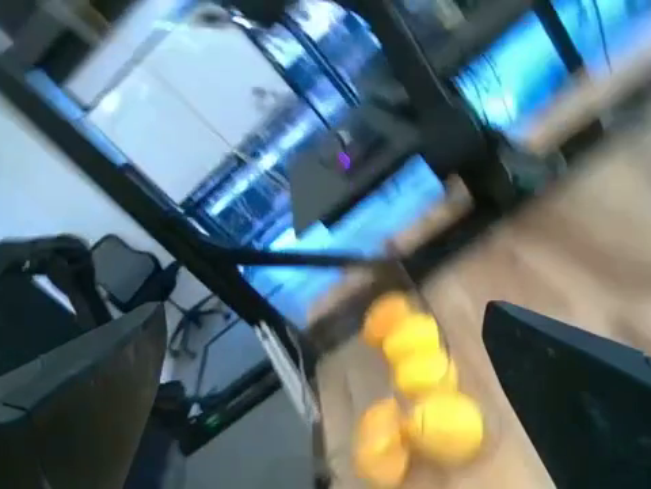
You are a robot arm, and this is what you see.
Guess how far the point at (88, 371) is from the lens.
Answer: 0.069 meters
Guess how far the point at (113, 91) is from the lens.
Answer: 3.113 meters
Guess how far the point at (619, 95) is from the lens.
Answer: 0.710 meters
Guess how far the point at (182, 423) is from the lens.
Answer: 0.690 meters
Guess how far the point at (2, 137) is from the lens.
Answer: 3.048 meters
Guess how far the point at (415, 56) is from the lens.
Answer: 0.558 meters
